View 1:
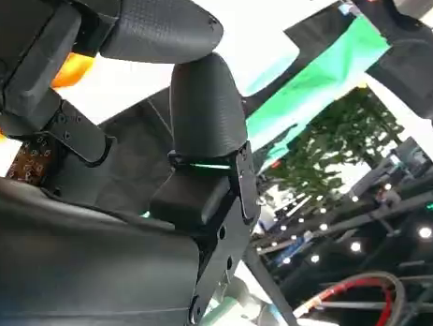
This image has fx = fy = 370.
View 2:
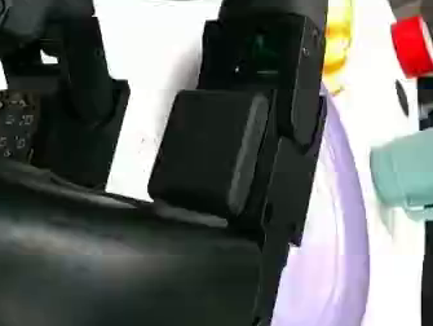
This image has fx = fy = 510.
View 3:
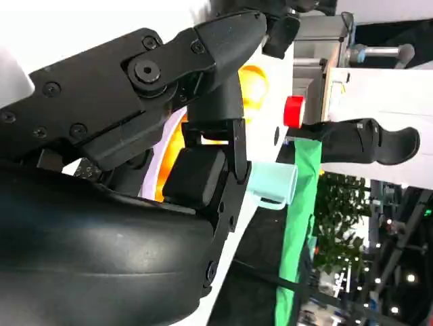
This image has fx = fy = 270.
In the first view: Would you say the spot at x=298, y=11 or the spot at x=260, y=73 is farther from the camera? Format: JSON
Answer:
{"estimate": "spot at x=298, y=11"}
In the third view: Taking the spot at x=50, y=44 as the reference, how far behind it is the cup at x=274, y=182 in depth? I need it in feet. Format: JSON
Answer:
{"estimate_ft": 1.1}
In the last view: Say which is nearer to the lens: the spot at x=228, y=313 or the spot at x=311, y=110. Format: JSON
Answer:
{"estimate": "spot at x=228, y=313"}
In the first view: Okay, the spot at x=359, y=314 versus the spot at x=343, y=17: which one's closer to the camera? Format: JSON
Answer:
{"estimate": "spot at x=343, y=17"}
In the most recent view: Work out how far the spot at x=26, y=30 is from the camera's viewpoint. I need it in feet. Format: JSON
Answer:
{"estimate_ft": 0.5}
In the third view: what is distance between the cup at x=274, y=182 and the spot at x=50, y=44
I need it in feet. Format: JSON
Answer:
{"estimate_ft": 1.4}
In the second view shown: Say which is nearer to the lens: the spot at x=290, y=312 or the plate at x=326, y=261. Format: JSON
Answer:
{"estimate": "spot at x=290, y=312"}
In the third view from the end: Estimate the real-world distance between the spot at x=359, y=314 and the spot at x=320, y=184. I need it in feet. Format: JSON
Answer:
{"estimate_ft": 6.3}
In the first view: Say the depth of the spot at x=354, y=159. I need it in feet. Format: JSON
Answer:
{"estimate_ft": 14.0}
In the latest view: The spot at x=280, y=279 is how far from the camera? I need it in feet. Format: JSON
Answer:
{"estimate_ft": 2.7}
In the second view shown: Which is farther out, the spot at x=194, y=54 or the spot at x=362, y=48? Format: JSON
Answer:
{"estimate": "spot at x=362, y=48"}
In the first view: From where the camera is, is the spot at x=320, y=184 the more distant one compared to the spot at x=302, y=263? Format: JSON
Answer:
{"estimate": false}
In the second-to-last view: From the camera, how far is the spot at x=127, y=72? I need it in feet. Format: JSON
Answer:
{"estimate_ft": 0.8}
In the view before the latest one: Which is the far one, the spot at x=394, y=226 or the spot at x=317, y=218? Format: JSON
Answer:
{"estimate": "spot at x=394, y=226"}
